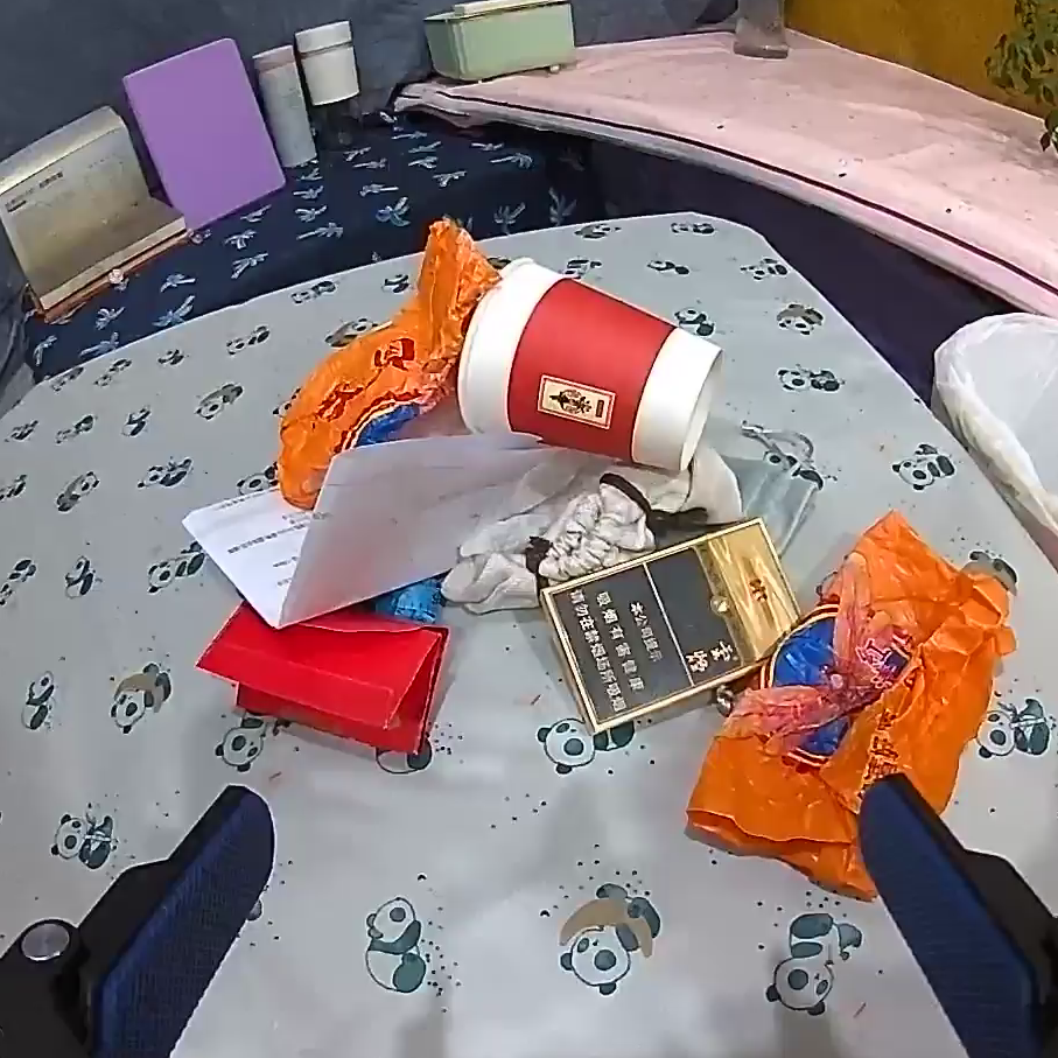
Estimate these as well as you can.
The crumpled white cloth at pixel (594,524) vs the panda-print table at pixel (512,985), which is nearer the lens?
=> panda-print table
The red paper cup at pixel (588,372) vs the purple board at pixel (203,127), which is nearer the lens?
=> red paper cup
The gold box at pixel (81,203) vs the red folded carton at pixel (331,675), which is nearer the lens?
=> red folded carton
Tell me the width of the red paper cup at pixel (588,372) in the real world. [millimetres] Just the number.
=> 61
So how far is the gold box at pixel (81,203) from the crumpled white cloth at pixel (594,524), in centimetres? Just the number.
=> 90.4
